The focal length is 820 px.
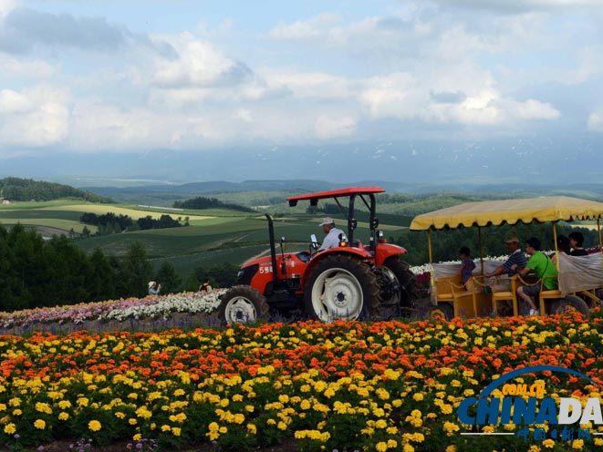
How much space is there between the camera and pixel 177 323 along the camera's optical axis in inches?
701

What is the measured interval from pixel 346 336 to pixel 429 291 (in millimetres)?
5015

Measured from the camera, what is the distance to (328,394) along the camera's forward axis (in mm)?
8040

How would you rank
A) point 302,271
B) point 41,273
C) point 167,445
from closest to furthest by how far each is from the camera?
point 167,445 → point 302,271 → point 41,273

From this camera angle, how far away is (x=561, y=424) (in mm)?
7063

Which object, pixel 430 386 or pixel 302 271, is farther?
pixel 302 271

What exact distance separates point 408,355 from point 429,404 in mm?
2022

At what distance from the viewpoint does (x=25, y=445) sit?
8060 mm

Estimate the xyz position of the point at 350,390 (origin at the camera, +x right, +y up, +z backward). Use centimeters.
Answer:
(50, -167, -831)

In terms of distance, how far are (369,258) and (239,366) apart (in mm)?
4611

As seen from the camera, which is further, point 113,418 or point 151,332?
point 151,332

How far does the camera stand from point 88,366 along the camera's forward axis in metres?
11.0

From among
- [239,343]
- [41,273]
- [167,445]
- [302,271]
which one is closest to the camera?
[167,445]

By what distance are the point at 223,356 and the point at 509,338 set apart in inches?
150

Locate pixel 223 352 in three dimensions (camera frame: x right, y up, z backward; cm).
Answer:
(-110, -179, -1166)

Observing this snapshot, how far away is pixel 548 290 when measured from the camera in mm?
13453

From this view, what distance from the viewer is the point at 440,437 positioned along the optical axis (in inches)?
275

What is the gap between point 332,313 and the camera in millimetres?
14026

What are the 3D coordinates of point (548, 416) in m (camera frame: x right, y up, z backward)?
(2.16, -1.67, -7.20)

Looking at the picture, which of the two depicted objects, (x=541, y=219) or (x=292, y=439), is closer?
(x=292, y=439)

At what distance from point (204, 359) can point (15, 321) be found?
13.7 metres

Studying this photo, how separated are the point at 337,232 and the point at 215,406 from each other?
6.60 m

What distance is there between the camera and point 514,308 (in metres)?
13.7
